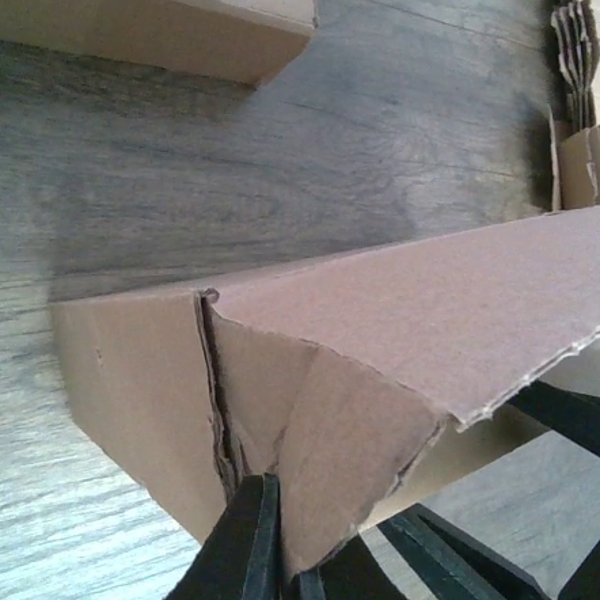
### How far left/right must the TCP travel to sit in line with the cardboard near (224, 29)?
Left: 0.028 m

### In tool terms, how much left/right and up/down until the tool tip points at the paper box near (350, 375)?
Right: 0.009 m, then up: 0.033 m

### in gripper-cam coordinates, is the cardboard near (224, 29) an up move or a down move?
Up

### Question for the scene: gripper goes 0.54 m ahead in its facing direction — is the cardboard near (224, 29) still beyond it? Yes or no?
No

